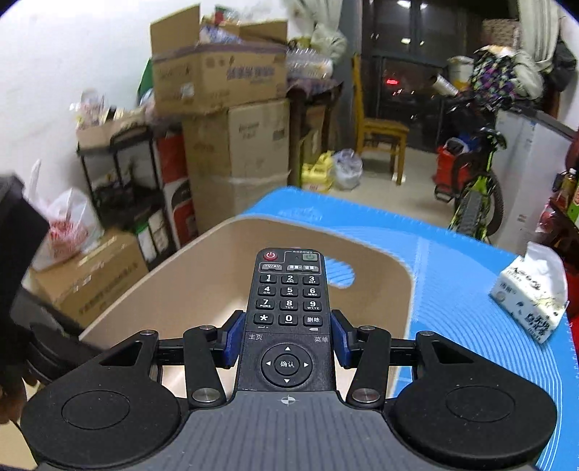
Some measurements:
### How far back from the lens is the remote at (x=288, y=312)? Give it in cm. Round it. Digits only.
11

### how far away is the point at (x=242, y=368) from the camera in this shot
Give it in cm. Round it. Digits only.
9

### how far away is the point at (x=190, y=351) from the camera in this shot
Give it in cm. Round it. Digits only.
8

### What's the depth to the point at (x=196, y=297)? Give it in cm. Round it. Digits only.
28

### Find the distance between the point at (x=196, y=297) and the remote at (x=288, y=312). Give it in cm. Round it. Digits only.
20

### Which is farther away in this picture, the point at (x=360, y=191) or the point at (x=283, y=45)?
point at (x=360, y=191)

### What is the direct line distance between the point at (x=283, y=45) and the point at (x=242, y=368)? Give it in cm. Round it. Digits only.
118

